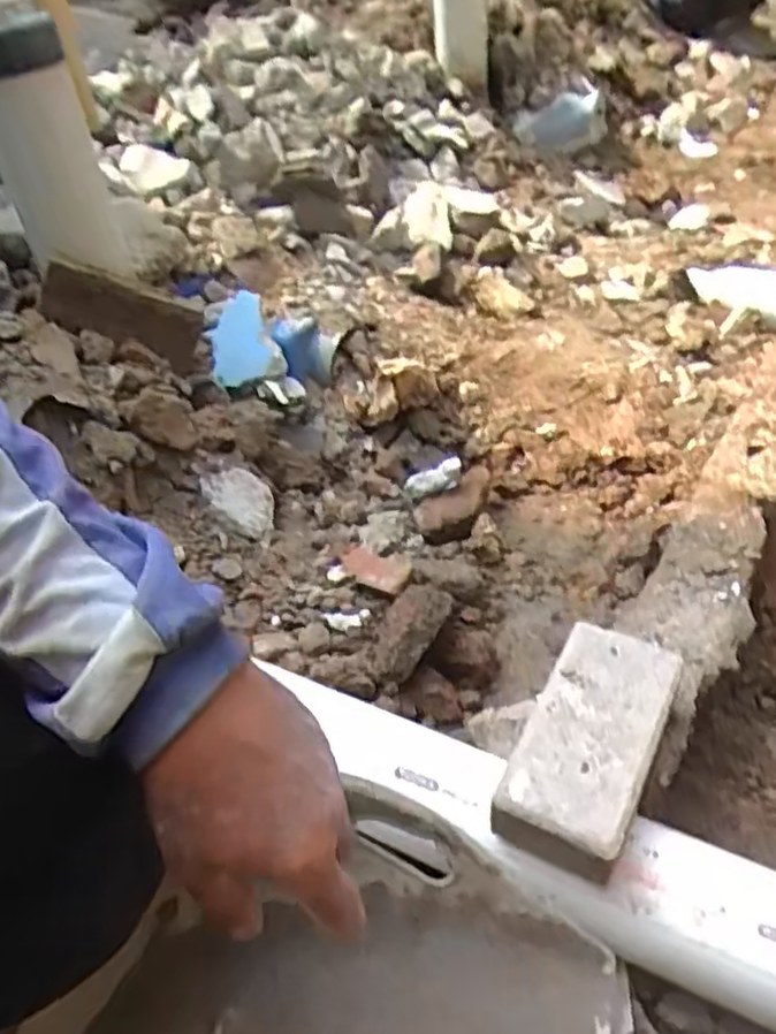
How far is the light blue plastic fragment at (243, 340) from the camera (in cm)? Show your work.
Edge pixels: (237, 292), (249, 384)
True span ≈ 13.2 cm
Span in the image = √((249 − 237)² + (384 − 292)²) = 93 px
Focal length ≈ 780 px
Distance = focal length × true span / span in the image = 780 × 13.2 / 93 = 110.7 cm
